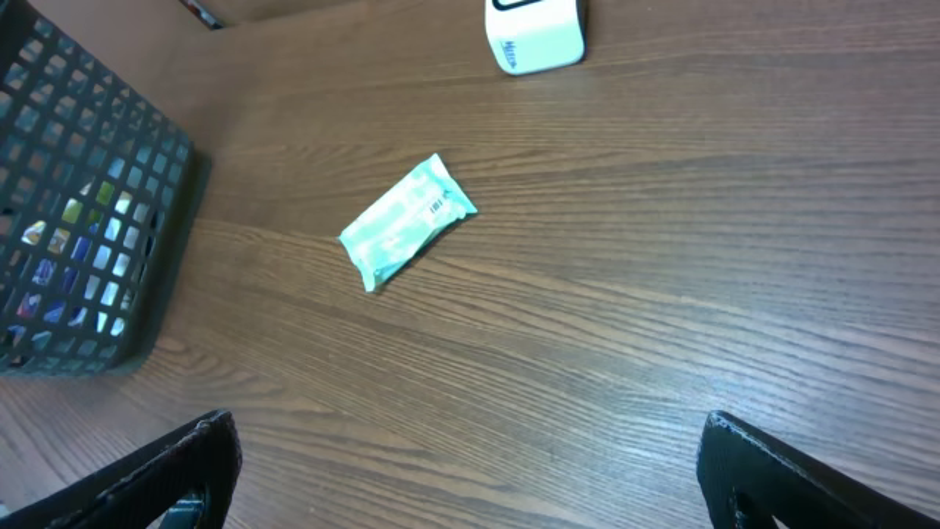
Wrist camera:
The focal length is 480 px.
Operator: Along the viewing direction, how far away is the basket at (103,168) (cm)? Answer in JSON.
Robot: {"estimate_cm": 56.1}
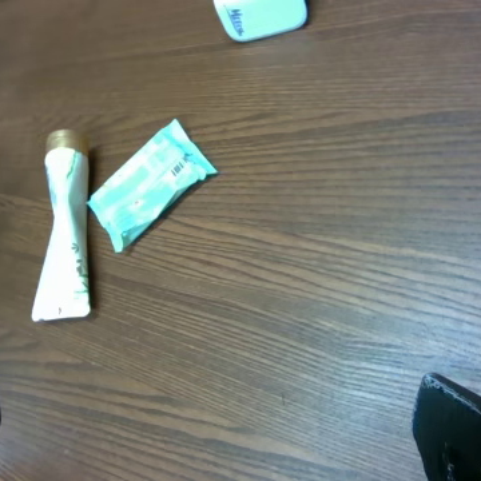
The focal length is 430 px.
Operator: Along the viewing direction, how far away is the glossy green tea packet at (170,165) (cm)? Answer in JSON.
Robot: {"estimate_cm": 44.0}
